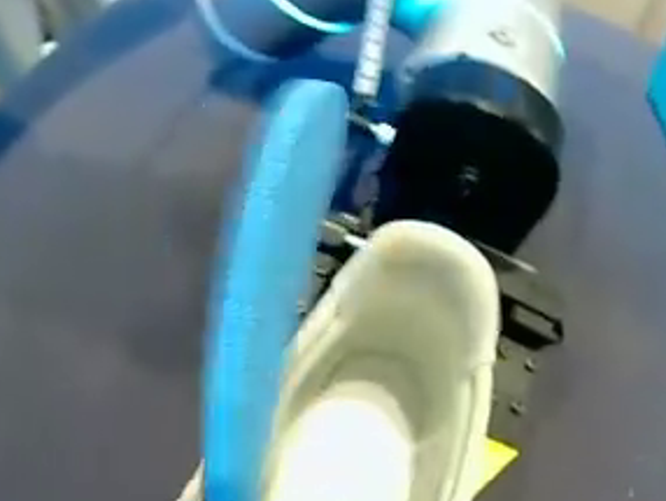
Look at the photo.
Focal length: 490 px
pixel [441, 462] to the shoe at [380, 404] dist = 2.6 cm
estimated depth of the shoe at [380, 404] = 14.3 cm
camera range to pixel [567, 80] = 46.0 cm
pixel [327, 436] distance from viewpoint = 13.8 cm
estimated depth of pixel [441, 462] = 13.5 cm
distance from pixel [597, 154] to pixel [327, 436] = 36.8 cm
